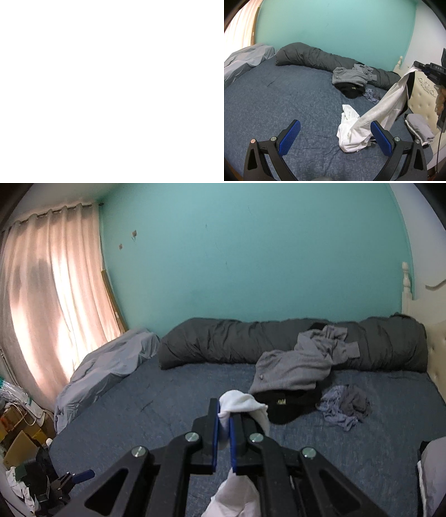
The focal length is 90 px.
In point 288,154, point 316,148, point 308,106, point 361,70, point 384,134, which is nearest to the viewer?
point 384,134

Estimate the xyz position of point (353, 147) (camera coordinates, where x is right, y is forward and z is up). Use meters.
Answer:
(0.079, 0.312, -0.228)

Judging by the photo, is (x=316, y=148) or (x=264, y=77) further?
(x=264, y=77)

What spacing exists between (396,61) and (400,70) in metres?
0.374

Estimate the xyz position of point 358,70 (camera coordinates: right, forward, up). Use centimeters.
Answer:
(23.6, 82.6, 24.1)

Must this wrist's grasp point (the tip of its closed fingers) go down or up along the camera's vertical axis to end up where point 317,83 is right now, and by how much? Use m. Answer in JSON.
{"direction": "up", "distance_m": 0.128}

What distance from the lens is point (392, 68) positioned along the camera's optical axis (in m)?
1.251

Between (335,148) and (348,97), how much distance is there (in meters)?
0.420

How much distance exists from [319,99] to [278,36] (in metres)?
1.130

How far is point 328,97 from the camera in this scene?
1.958 ft

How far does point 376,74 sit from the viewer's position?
3.299ft

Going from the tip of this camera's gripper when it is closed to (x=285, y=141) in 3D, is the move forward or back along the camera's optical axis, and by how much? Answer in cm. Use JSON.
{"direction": "back", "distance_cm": 6.6}

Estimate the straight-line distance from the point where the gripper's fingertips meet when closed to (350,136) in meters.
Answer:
0.238

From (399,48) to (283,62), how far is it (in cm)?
176.0

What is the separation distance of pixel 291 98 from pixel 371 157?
0.558 metres

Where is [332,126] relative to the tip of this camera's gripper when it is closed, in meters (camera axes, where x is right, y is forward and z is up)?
(-0.016, 0.290, -0.129)

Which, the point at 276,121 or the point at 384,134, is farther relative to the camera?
the point at 276,121

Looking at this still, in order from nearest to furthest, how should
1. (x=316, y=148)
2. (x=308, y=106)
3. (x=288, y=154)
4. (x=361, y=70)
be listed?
(x=288, y=154) < (x=316, y=148) < (x=308, y=106) < (x=361, y=70)

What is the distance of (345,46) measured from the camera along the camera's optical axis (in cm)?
107.6

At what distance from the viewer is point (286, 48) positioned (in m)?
0.698

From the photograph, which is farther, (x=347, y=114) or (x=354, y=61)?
(x=354, y=61)

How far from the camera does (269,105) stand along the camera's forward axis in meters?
0.368

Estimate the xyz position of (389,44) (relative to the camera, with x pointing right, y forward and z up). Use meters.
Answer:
(0.910, 1.013, 0.825)

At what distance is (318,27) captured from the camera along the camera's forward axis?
2.826 ft

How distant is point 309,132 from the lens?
1.161 feet

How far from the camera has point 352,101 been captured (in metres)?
0.646

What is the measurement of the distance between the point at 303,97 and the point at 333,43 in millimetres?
904
